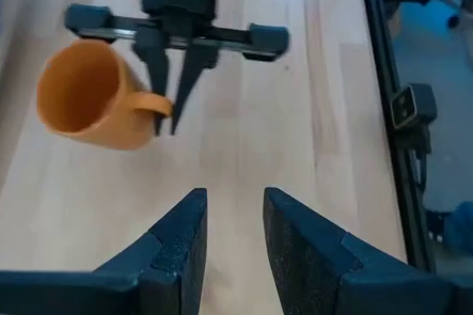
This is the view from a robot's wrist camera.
[request] How far ahead, along the approach direction, is the orange mug @ <84, 94> from the gripper fingers (centimeters)? Return JSON.
[reply] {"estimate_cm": 23.0}
[request] The orange mug @ <84, 94> sideways from the fingers: how far (centimeters)? Return JSON. Count right as positive.
[reply] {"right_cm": -12.3}
